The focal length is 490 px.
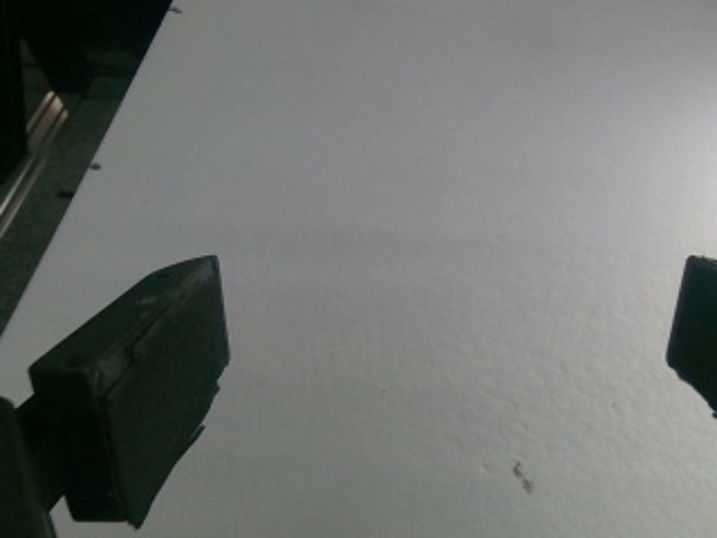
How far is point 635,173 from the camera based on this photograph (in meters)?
0.21

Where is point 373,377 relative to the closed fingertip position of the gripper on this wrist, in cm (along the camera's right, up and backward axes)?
(-1.4, -2.7, -4.3)

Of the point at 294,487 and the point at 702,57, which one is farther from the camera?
the point at 702,57

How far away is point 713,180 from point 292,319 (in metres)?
0.19

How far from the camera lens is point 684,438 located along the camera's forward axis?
5.59 inches

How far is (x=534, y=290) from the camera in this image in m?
0.17

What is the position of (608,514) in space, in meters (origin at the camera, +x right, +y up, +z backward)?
(0.070, -0.069, -0.130)

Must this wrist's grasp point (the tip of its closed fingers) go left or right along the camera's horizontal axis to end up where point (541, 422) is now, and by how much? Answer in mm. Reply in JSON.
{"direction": "right", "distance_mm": 38}

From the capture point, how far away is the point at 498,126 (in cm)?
22.6

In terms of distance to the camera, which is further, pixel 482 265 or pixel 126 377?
pixel 482 265

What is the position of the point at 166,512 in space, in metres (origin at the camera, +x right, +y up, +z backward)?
(-0.051, -0.065, -0.134)

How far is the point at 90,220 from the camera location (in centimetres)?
19.3

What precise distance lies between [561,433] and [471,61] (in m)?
0.20

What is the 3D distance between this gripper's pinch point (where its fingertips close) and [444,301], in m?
0.06

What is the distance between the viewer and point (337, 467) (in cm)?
13.9

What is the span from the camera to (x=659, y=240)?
0.19 metres

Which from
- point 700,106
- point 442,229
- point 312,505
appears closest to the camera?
point 312,505

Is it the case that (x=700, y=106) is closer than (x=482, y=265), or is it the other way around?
(x=482, y=265)

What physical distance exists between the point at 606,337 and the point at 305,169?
13.6cm

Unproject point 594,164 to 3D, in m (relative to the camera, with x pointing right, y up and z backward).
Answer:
(0.107, 0.047, -0.211)

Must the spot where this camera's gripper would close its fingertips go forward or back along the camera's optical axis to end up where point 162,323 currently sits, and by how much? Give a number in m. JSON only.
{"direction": "back", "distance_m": 0.038}

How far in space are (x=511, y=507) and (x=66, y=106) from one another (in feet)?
5.46

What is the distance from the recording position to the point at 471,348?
0.527 ft

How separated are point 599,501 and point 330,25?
0.866 ft

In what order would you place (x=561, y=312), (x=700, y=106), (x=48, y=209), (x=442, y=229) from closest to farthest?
(x=561, y=312)
(x=442, y=229)
(x=700, y=106)
(x=48, y=209)

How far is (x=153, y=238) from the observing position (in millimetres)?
189

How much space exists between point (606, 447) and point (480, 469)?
40mm
